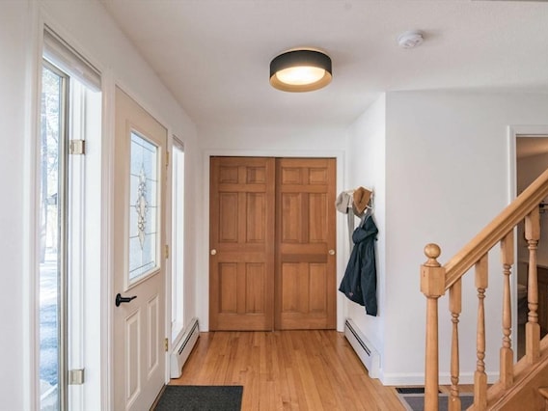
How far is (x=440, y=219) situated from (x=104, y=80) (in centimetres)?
247

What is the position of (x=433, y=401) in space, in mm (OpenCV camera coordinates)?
(717, 880, 1400)

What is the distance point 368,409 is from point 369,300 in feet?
2.52

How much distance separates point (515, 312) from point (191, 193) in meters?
3.09

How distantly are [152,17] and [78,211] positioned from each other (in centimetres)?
102

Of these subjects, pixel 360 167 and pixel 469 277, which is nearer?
pixel 469 277

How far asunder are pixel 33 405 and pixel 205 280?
8.43 feet

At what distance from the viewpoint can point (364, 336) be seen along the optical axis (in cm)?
294

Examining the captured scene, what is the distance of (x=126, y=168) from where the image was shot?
178 cm

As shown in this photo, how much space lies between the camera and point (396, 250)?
8.16 feet

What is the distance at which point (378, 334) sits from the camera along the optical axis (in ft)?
8.54

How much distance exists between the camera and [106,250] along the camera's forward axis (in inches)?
60.9

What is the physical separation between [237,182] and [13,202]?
2702mm

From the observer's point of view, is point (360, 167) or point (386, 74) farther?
point (360, 167)

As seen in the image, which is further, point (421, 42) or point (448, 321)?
point (448, 321)

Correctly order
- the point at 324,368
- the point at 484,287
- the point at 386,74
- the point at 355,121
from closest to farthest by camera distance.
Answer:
the point at 484,287 → the point at 386,74 → the point at 324,368 → the point at 355,121

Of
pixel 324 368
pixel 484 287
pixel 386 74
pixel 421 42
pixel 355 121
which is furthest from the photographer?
pixel 355 121

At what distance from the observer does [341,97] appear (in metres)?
2.67

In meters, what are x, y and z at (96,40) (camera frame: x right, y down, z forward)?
(-0.81, -0.76, 1.44)

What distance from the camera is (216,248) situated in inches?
142

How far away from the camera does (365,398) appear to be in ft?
7.44

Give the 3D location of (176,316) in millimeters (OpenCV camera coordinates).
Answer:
(-947, 1079, 3040)

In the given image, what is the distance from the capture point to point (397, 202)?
2491 mm
